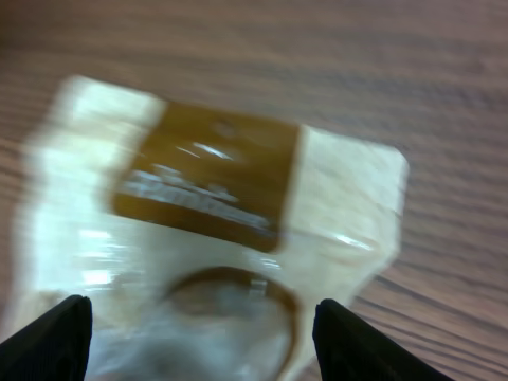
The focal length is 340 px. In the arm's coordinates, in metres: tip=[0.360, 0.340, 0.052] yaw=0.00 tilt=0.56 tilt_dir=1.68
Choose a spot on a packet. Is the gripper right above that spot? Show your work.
Packet: pixel (210, 217)
Going straight down, the gripper lands at: (214, 284)
Error right in the image ≈ -0.002 m
Error up in the image ≈ 0.030 m
Image right, in the arm's axes = (cos(yaw), sin(yaw)) = (cos(0.00), sin(0.00)) = (1.000, 0.000)
Image up, in the arm's axes = (-sin(yaw), cos(yaw)) = (0.000, 1.000)
Move = error right × image right + error up × image up = -0.002 × (1.000, 0.000) + 0.030 × (0.000, 1.000) = (-0.002, 0.030) m
Target = tip + move = (0.360, 0.340) + (-0.002, 0.030) = (0.358, 0.370) m
Length of the move = √((-0.002)² + 0.030²) = 0.030 m
Lined up (within 0.02 m)? 0.030 ≥ 0.02, so no
